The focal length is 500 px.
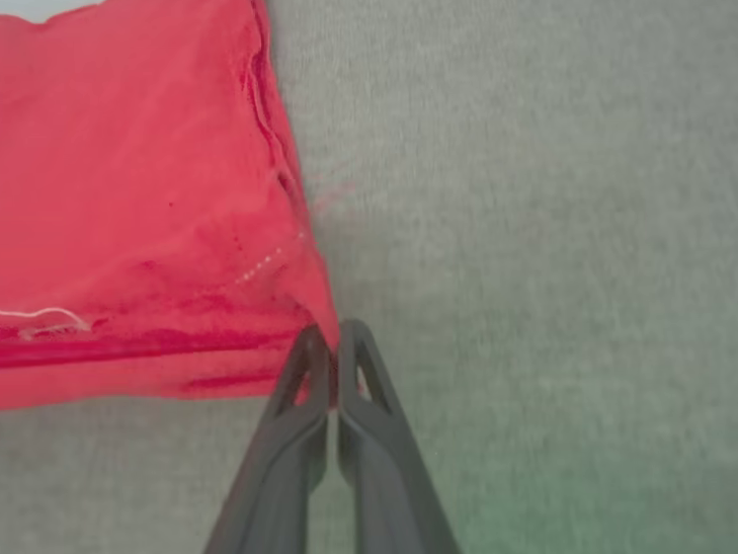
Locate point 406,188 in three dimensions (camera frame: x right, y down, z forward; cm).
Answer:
(1.3, -3.1, 17.7)

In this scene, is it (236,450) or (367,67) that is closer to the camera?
(236,450)

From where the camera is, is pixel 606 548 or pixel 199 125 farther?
pixel 199 125

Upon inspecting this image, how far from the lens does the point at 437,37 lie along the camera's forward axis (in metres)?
0.207

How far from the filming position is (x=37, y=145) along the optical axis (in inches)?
8.23

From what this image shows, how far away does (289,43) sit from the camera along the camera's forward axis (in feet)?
0.729

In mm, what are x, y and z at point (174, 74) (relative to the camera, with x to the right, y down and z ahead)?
(-83, -87, 203)

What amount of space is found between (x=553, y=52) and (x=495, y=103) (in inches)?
1.30

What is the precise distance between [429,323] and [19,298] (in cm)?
14.4

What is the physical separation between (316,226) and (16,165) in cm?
14.5

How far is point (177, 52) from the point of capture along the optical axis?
0.212 m

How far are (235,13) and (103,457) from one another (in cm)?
18.7

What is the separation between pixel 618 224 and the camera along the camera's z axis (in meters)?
0.159

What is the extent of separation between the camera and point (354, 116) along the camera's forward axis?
19.5 centimetres

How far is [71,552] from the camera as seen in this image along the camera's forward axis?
14.9 centimetres

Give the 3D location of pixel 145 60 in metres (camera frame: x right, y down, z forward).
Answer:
(-0.103, -0.100, 0.217)

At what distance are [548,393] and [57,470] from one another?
15.5cm

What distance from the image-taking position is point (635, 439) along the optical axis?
0.134 m

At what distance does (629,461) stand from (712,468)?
0.018 m

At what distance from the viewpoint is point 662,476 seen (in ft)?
0.427

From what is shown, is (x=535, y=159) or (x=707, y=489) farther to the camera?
(x=535, y=159)
